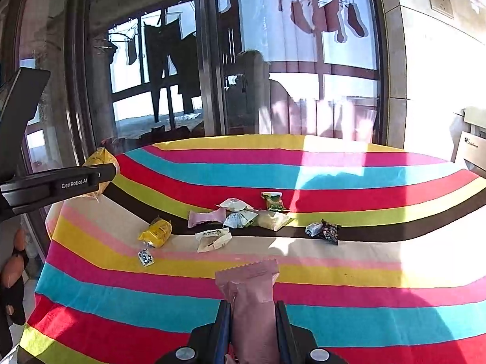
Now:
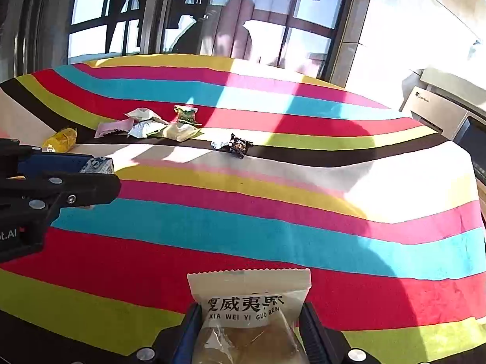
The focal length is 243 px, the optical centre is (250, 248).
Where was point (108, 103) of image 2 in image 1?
[192, 189]
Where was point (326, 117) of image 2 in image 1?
[395, 185]
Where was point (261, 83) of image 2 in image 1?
[333, 159]
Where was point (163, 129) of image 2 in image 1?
[256, 218]
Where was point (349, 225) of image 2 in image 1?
[435, 297]
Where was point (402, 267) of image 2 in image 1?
[477, 324]
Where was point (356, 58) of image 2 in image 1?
[408, 115]
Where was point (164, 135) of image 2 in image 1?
[258, 224]
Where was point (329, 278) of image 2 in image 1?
[427, 352]
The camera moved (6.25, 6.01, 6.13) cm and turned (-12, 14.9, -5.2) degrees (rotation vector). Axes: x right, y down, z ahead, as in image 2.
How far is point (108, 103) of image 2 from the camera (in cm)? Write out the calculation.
Match in image 1: (192, 189)
Lens distortion: too large to triangulate
Estimated depth: about 40.5 cm
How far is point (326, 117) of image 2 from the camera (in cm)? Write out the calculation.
Match in image 1: (395, 185)
Lens distortion: too large to triangulate
Estimated depth: about 46.2 cm
